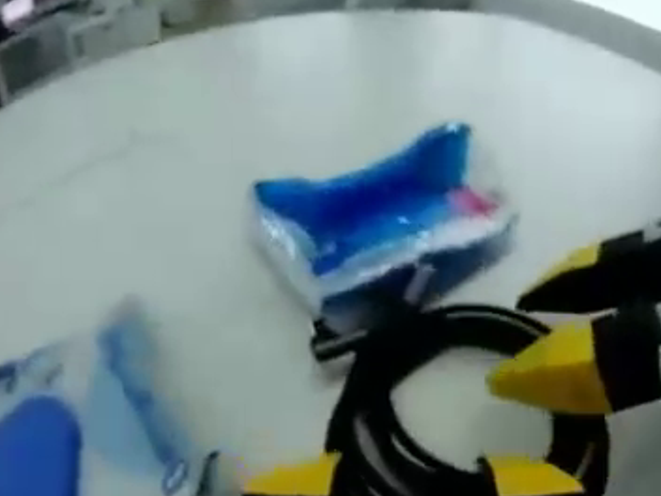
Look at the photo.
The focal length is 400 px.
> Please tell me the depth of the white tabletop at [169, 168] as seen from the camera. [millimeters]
The camera is 295 mm from the white tabletop at [169, 168].
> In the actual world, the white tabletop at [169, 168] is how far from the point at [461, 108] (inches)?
Looks like 11.4 in.
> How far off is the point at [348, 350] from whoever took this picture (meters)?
Roughly 0.151 m from the viewpoint.
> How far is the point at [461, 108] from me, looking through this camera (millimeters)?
Somewhere near 387 mm.
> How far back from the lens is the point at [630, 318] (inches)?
3.7 in from the camera.
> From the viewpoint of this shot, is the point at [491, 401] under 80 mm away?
nope
